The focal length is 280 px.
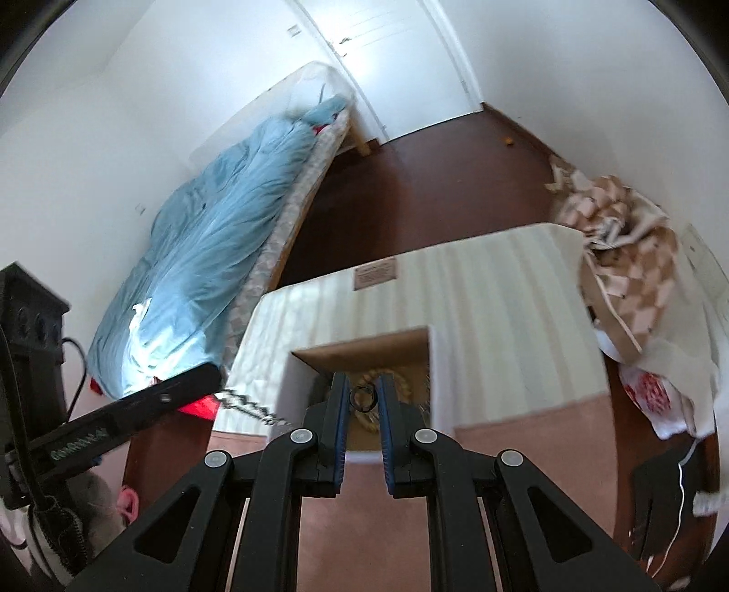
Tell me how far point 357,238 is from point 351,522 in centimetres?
128.5

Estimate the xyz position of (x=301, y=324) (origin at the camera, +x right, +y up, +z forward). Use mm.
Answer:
(-101, -25, 464)

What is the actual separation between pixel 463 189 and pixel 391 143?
1.174 m

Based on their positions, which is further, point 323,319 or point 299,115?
point 299,115

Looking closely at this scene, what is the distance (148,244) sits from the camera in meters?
1.782

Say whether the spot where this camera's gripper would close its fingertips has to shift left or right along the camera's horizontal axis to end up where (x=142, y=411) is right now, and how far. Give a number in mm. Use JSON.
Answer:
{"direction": "left", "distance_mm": 104}

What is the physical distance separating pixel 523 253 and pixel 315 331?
331mm

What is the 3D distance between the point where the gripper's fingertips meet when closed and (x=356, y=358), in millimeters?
190

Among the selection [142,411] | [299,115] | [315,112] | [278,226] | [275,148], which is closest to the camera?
[142,411]

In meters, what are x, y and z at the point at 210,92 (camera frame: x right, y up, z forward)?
(-1.313, 1.880, 1.603)

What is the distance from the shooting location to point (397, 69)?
1.547 m

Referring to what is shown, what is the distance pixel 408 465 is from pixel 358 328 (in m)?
0.327

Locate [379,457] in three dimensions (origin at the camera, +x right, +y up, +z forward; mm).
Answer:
(14, -123, 210)

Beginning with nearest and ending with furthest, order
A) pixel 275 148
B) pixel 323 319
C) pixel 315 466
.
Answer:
pixel 315 466
pixel 323 319
pixel 275 148

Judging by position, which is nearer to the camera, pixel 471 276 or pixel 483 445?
pixel 483 445

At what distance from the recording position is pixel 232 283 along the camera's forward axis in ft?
1.972

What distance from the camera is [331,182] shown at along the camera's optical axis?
6.727 feet

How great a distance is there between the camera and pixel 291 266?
5.086 ft

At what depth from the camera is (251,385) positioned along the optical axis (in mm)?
438

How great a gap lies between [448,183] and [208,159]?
7.207 feet

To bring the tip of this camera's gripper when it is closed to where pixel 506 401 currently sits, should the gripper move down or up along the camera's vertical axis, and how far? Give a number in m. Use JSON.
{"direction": "down", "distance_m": 0.055}

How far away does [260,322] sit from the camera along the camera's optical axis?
53.0 cm

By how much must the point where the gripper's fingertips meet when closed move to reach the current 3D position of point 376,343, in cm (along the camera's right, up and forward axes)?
(1.4, 0.2, 16.1)

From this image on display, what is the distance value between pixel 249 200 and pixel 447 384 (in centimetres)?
76.0

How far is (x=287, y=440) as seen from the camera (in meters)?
0.077

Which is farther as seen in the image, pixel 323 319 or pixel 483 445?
pixel 323 319

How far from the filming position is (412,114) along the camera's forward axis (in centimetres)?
186.5
